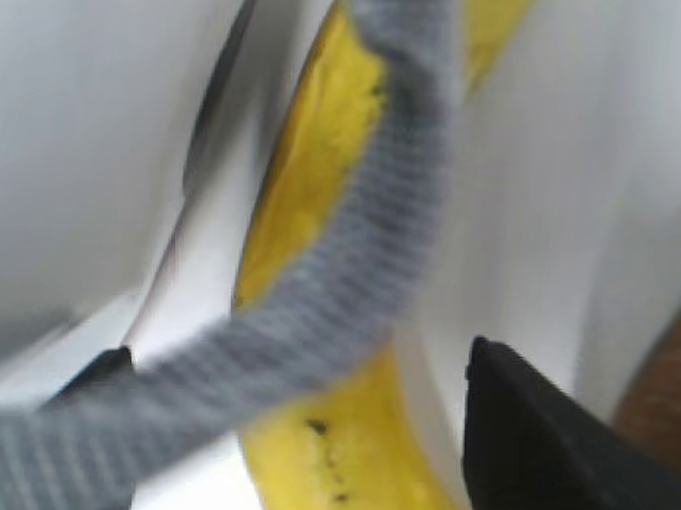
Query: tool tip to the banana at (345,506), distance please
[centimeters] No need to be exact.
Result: Right now, the banana at (345,506) is 4 cm from the gripper tips.
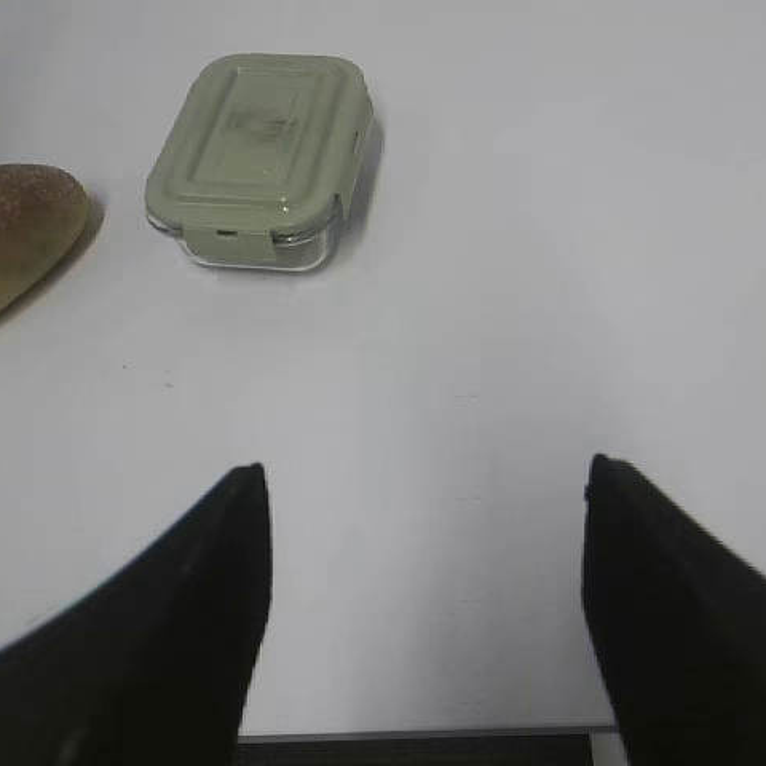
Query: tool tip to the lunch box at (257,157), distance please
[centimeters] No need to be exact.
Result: Right now, the lunch box at (257,157) is 34 cm from the gripper tips.
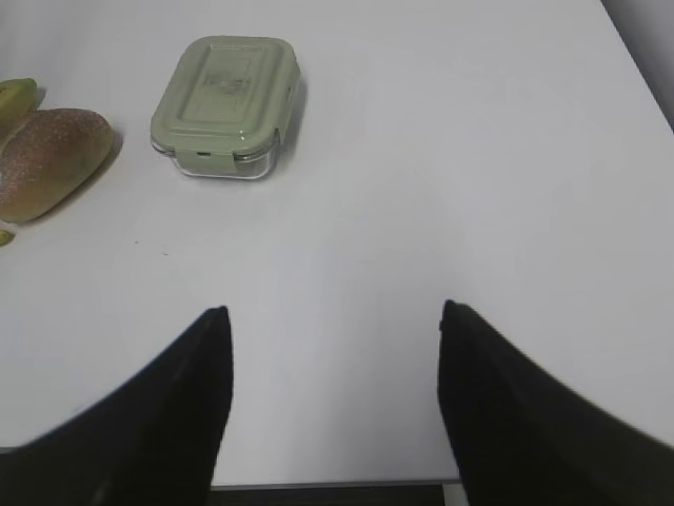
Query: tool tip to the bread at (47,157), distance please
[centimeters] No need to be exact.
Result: Right now, the bread at (47,157) is 37 cm from the gripper tips.
